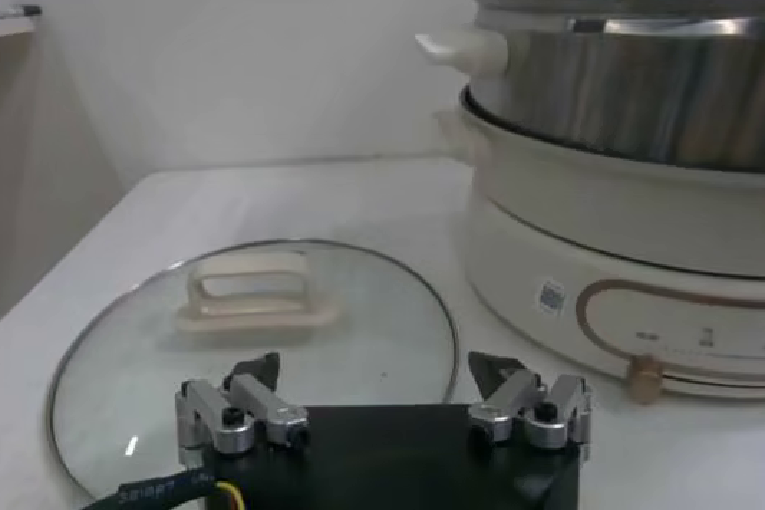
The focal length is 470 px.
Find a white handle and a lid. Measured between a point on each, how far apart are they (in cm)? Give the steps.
White handle: at (471, 48), depth ≈ 27.4 cm
Lid: at (319, 300), depth ≈ 33.7 cm
Offset across the image ≈ 18.0 cm
Depth offset = 33.7 - 27.4 = 6.3 cm
Total distance = √(offset across the image² + depth offset²) = √(18.0² + 6.3²) = 19.1 cm
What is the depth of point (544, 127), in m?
0.260
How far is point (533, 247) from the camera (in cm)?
29.8
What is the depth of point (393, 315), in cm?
37.0
